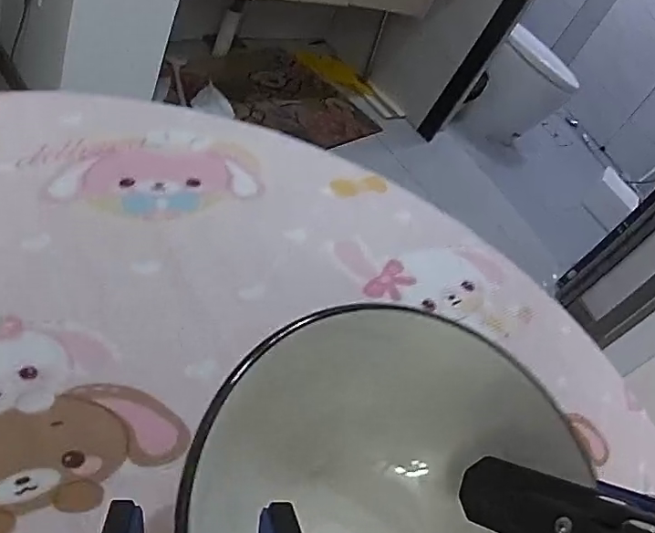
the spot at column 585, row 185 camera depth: 261.7 cm
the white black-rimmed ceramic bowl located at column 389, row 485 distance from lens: 15.8 cm
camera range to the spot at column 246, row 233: 22.1 cm
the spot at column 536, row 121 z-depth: 222.4 cm
